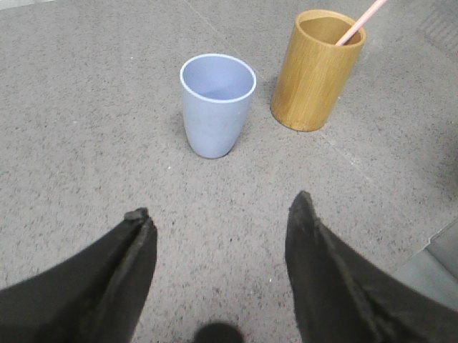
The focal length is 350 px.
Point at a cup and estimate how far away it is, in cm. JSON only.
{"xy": [216, 103], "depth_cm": 33.6}
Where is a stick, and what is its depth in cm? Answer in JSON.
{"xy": [359, 21], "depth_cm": 40.3}
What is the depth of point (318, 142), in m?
0.465
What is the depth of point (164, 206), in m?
0.377
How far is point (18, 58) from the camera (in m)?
0.501
